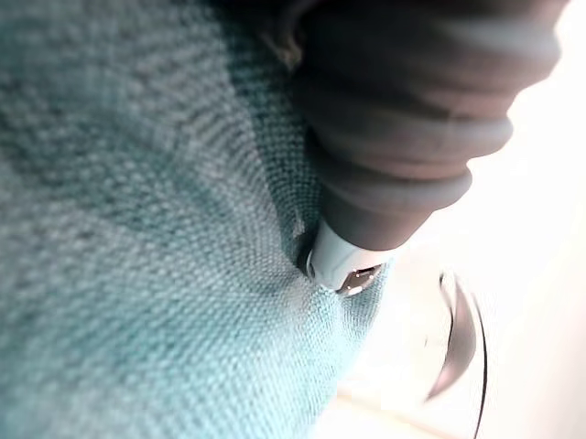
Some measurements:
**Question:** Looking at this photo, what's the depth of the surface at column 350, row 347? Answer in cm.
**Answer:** Around 13.0 cm.

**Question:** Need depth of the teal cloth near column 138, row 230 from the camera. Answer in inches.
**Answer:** Around 2.3 in.

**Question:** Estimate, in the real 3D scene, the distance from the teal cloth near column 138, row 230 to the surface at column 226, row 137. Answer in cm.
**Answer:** Around 2.8 cm.

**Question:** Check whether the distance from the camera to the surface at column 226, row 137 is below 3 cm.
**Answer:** No.

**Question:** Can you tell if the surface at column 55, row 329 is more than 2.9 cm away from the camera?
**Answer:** Yes.

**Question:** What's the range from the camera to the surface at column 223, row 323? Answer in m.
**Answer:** Around 0.074 m.

